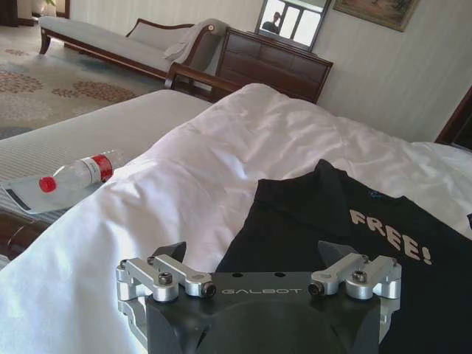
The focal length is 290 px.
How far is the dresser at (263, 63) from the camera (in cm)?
306.9
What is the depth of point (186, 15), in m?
3.48
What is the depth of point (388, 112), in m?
3.52
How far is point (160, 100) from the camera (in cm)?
148.2
